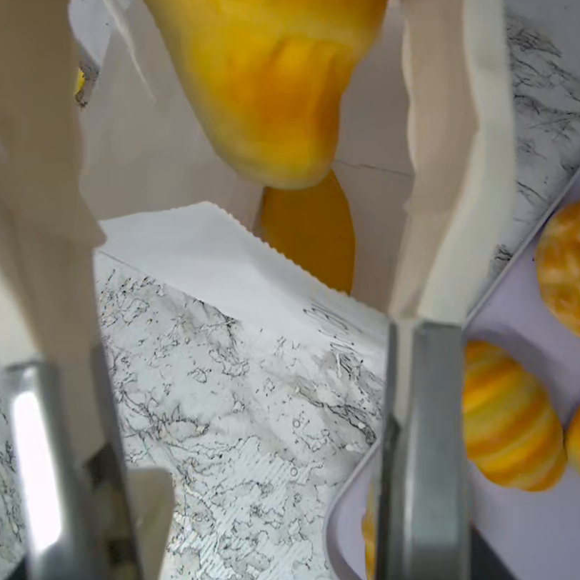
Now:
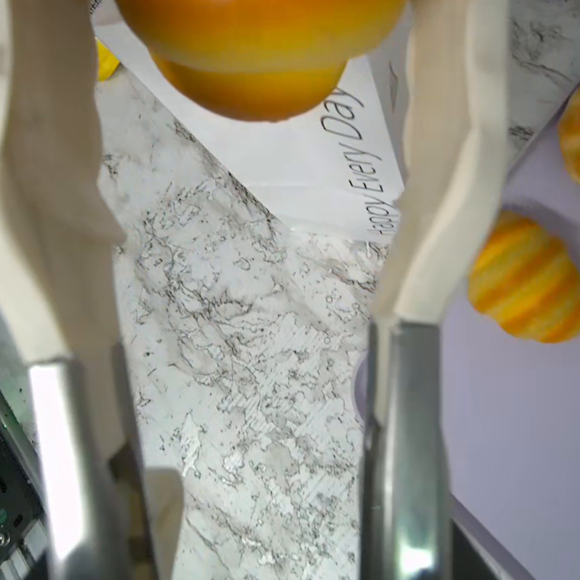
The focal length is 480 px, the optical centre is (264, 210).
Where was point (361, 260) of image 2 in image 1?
[332, 380]
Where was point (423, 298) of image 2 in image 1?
moved
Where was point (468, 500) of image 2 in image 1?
out of view
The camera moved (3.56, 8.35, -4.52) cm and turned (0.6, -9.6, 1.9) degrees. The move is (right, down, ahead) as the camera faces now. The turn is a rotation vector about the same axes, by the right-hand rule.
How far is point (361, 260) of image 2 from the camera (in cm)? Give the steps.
In image 1: (332, 380)
Lens distortion: small, but non-square pixels can throw off triangulation
Estimated depth ≈ 39.5 cm
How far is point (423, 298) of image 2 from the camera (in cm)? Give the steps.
In image 1: it moved, so can't triangulate
Estimated depth ≈ 6.2 cm
